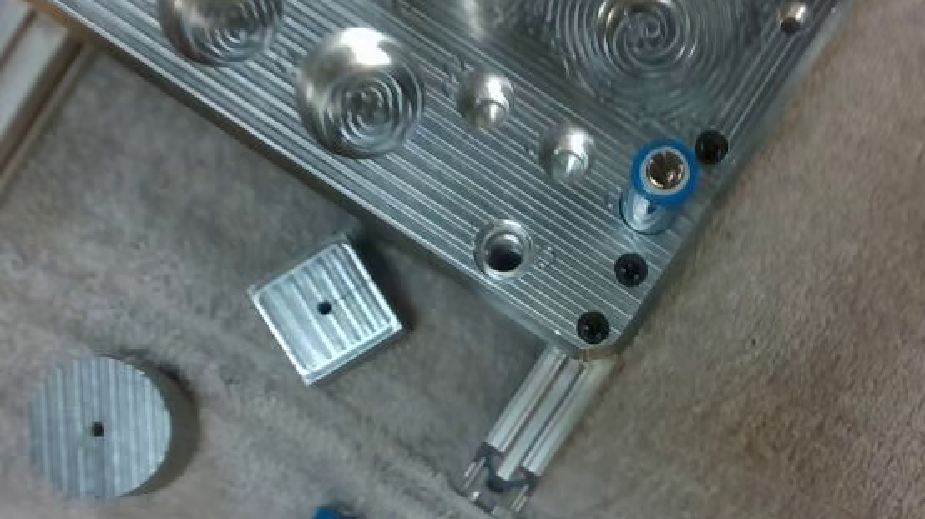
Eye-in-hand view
Query: For a 0.02 m opening, is the metal fixture seen at (x=324, y=309) narrow enough?
Result: nope
Query: Checking: how far is the metal fixture seen at (x=324, y=309) from my camera right now in m?
Result: approx. 0.353 m
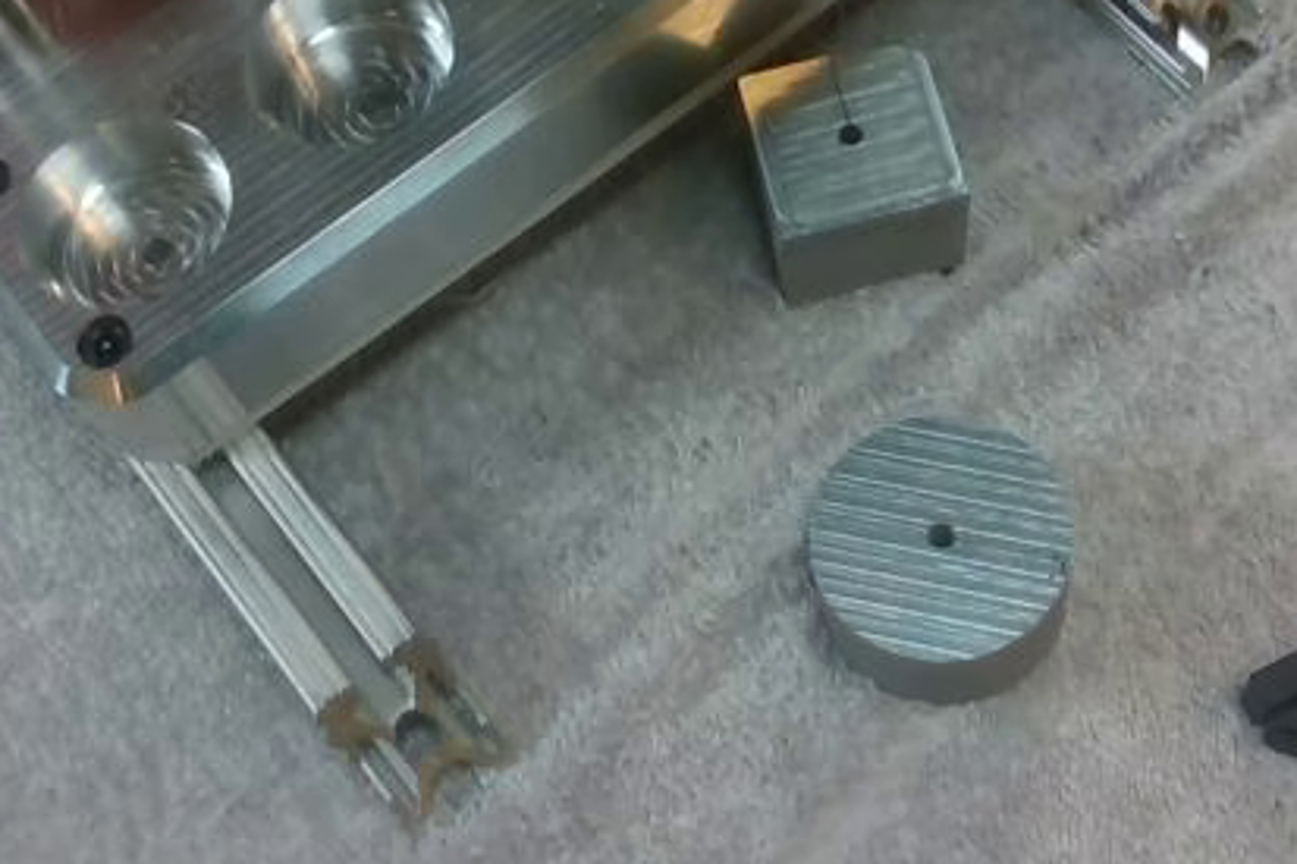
Query: For a 0.052 m opening, is the small square block narrow enough?
Result: yep
Query: Checking: how far is the small square block from my camera right now in m?
Result: approx. 0.386 m
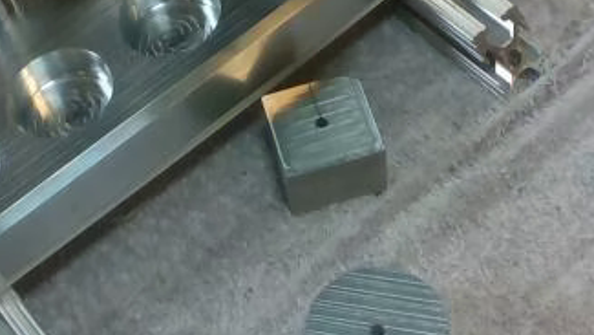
Query: For a 0.06 m opening, is the small grey block seen at (x=329, y=145) narrow enough?
Result: yep
Query: Checking: how far is the small grey block seen at (x=329, y=145) from my camera right now in m?
Result: approx. 0.421 m
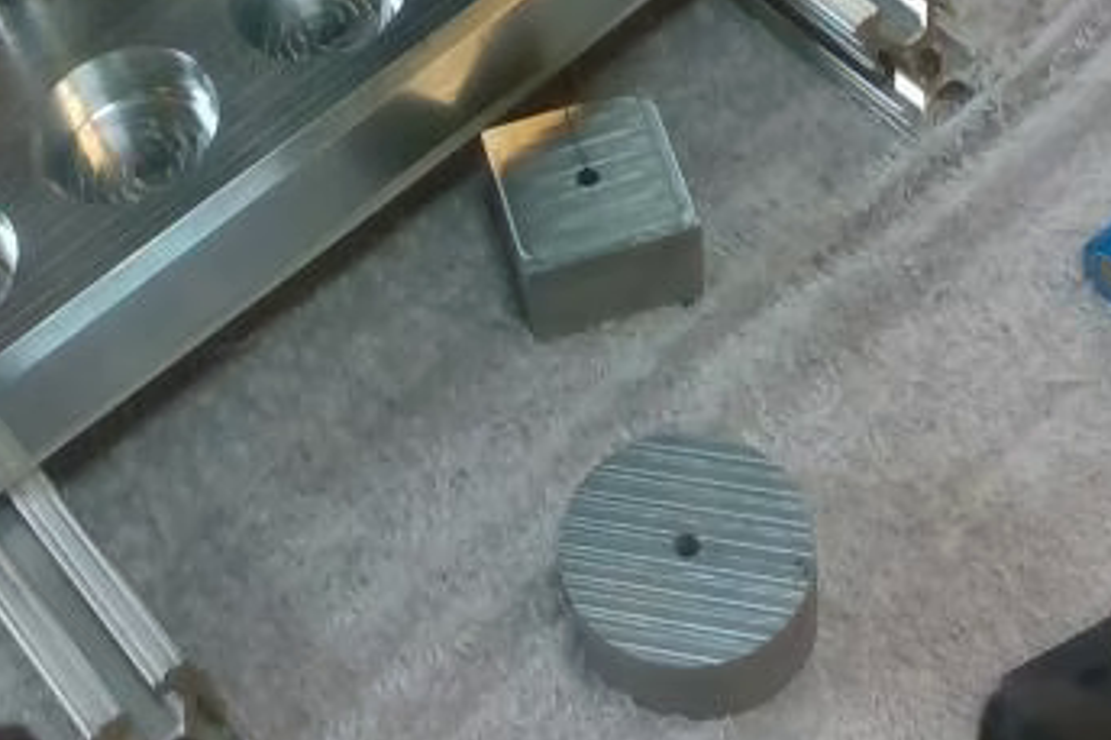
Query: For a 0.02 m opening, is the round grey disc narrow enough?
Result: nope
Query: Checking: how far is the round grey disc from my camera right now in m?
Result: approx. 0.378 m
